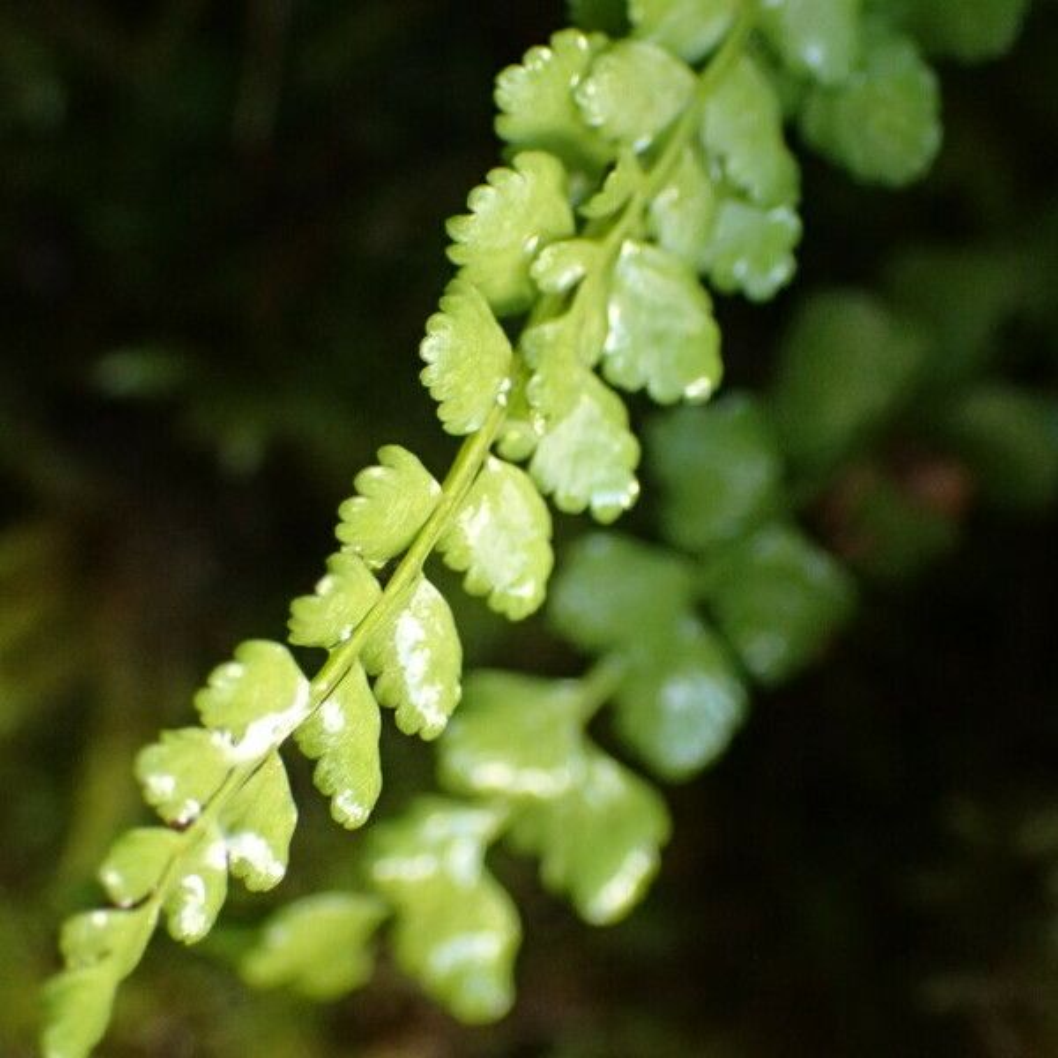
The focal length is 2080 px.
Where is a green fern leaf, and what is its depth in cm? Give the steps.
Pixel: (448, 907)
Opposite edges: (418, 801), (482, 1021)
Apparent size = √((482 - 418)² + (1021 - 801)²) = 229 px
Real size ≈ 1.2 cm
Distance = focal length · real size / apparent size = 2080 · 1.2 / 229 = 10.9 cm
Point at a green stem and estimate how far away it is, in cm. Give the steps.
Pixel: (360, 635)
Opposite edges: (149, 914), (505, 402)
Apparent size = √((505 - 149)² + (914 - 402)²) = 624 px
Real size ≈ 2.4 cm
Distance = focal length · real size / apparent size = 2080 · 2.4 / 624 = 8.0 cm
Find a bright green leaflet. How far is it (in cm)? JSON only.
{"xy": [503, 540], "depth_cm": 8.5}
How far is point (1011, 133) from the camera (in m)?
0.12
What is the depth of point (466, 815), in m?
0.11
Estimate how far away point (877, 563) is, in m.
0.12
